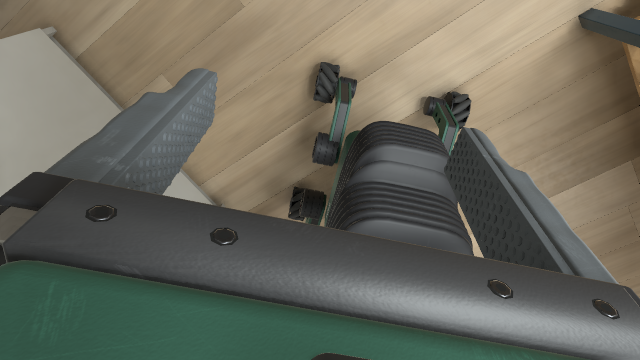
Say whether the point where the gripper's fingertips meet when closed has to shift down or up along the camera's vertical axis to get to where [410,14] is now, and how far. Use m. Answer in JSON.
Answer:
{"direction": "up", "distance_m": 0.459}

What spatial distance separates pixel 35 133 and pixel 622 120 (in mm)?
1717

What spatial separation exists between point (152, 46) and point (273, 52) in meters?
0.378

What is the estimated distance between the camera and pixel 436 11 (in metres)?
1.169

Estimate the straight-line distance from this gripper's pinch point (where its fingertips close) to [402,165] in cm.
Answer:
71.2

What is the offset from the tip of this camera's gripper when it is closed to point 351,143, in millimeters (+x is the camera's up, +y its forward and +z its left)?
(71, 880, -76)

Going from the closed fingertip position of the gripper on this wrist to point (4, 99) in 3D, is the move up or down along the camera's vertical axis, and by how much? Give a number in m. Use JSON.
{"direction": "up", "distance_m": 0.164}

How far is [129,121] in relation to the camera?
0.118 meters

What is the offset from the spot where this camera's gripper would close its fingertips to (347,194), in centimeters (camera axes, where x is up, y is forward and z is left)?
(-5.7, 69.0, -5.2)

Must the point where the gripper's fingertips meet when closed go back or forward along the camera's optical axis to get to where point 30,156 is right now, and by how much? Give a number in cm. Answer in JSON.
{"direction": "forward", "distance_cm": 74.7}

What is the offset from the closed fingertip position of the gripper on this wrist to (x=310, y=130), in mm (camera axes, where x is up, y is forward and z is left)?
(144, 1192, 40)

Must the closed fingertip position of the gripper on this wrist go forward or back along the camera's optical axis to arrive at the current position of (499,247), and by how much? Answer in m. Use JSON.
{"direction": "back", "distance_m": 0.052}

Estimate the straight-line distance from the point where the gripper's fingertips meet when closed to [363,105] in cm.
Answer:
116.8

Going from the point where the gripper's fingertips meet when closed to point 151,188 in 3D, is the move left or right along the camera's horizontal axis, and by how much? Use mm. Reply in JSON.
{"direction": "left", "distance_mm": 57}

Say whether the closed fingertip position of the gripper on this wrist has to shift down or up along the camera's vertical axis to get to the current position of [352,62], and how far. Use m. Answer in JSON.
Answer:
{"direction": "up", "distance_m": 0.341}

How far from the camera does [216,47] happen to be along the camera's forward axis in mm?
1246

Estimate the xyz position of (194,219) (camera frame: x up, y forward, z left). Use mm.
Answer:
(-7, 71, 22)

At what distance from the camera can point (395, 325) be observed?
61 mm

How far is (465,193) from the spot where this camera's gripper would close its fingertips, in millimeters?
64

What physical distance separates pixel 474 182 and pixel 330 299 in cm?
11.4
